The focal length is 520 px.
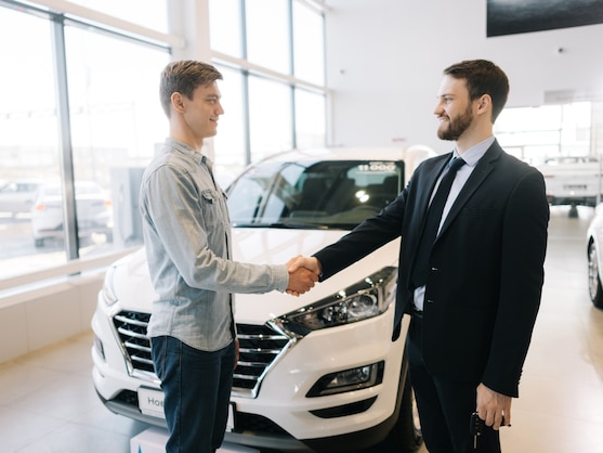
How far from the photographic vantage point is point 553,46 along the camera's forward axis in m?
11.4

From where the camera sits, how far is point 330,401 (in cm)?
195

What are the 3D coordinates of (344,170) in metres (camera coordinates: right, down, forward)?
(0.28, -0.36, 3.37)

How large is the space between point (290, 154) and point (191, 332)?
2385 millimetres

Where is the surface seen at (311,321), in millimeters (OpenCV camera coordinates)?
(37, 366, 2021)

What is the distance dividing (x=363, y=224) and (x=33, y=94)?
12.5 feet

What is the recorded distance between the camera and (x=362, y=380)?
2.01 m

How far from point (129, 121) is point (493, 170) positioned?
5314 millimetres

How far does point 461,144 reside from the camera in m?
1.57

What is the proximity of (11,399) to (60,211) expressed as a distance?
6.68 ft

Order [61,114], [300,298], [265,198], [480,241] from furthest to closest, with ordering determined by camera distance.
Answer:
[61,114] > [265,198] > [300,298] > [480,241]

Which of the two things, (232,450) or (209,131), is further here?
(232,450)

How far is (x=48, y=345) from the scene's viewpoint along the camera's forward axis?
4121 mm

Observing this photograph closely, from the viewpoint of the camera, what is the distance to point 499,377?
1.36 m

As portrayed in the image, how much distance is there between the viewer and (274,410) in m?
1.95

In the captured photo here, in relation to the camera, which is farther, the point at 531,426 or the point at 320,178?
the point at 320,178

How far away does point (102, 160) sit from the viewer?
214 inches

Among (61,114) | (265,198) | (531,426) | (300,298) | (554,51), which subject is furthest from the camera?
(554,51)

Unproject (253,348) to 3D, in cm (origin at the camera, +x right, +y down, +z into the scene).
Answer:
(-18, 47, 201)

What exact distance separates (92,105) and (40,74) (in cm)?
76

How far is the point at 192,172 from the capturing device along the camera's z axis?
1.50m

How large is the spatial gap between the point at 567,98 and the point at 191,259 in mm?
11973
